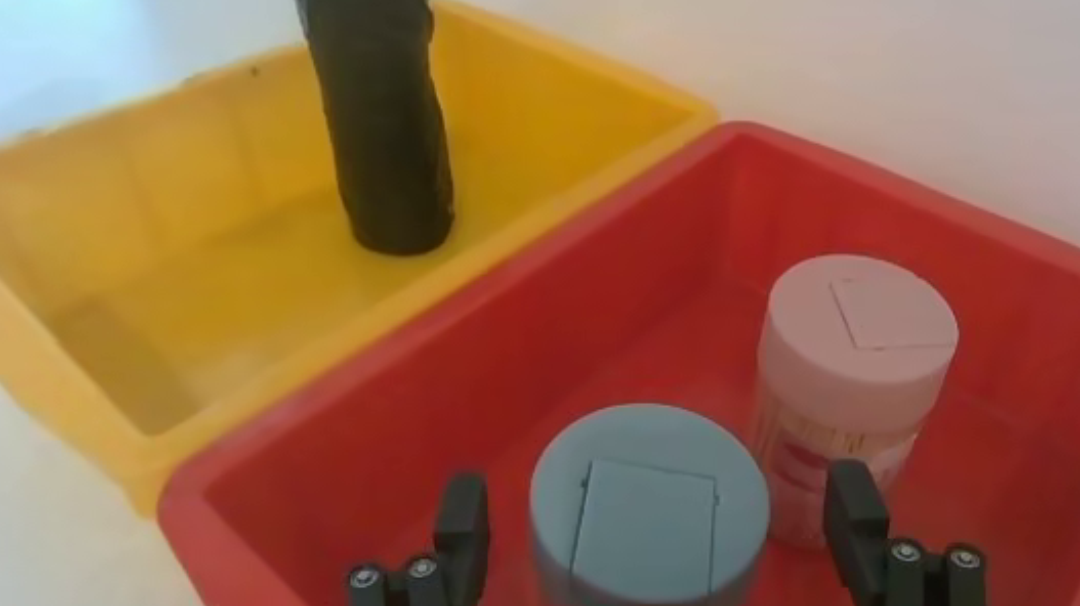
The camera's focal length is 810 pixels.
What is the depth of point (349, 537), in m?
0.229
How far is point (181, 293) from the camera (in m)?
0.332
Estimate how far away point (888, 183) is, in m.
0.284
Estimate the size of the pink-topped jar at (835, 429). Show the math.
Actual size ≈ 8.9 cm
Edges: (807, 545), (878, 261)
Apparent size = √((878 - 807)² + (545 - 261)²) = 293 px
